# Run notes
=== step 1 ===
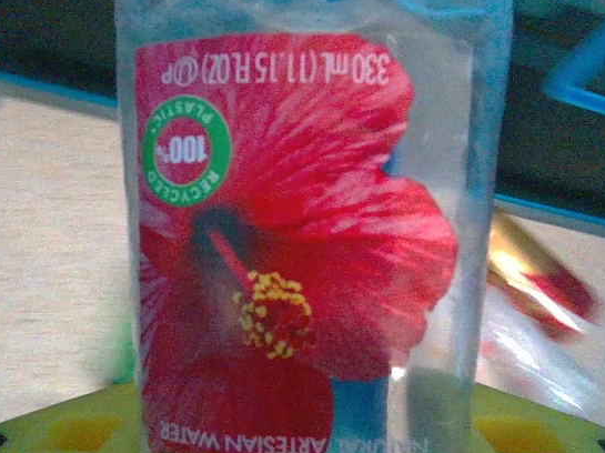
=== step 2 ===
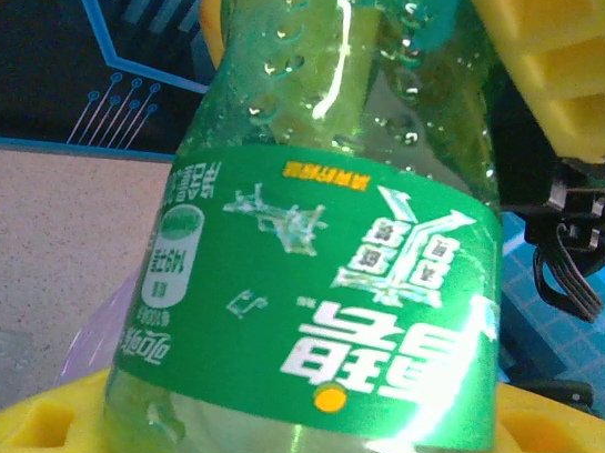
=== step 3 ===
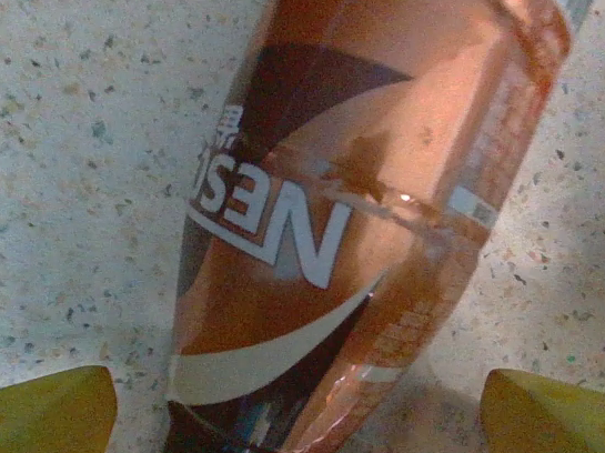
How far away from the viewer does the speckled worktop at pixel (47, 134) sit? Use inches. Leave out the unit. 4.4
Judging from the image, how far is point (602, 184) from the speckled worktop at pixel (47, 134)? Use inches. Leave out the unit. 6.2
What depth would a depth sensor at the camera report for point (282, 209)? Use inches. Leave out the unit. 2.5
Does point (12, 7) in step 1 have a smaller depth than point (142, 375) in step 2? No.
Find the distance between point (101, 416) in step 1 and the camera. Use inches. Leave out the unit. 2.7
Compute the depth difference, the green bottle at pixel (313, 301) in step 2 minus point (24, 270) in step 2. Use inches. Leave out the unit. -16.0
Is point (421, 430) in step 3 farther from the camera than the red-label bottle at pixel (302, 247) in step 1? Yes.
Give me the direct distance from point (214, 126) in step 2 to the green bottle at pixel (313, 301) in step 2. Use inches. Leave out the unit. 1.4
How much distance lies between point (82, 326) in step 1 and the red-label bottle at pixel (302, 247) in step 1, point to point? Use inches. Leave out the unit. 13.6
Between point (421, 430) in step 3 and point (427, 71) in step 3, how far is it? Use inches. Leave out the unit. 3.9
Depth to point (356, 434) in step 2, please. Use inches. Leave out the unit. 2.2
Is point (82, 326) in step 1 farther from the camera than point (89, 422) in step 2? Yes.
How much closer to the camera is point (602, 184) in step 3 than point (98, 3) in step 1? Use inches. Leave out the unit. 8.6
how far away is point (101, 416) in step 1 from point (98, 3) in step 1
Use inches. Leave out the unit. 14.9
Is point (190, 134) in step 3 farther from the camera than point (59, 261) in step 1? No.
